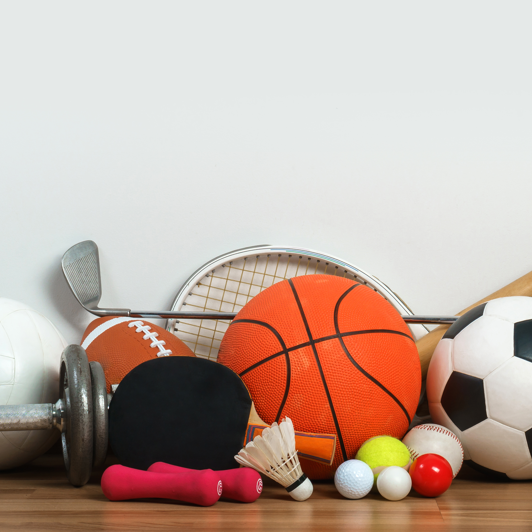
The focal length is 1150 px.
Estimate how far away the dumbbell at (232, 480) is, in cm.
125.0
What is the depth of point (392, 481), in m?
1.244
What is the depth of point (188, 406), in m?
1.285
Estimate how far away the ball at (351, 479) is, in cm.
125.6
